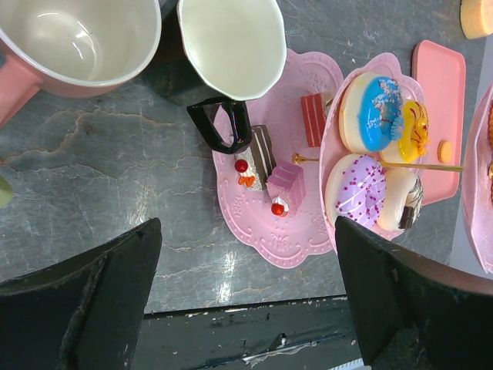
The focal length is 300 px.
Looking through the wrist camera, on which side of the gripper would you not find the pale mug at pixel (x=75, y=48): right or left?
right
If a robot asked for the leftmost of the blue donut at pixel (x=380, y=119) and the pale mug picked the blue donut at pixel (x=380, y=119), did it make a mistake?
yes
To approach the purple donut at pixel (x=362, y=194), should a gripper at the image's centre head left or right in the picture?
right
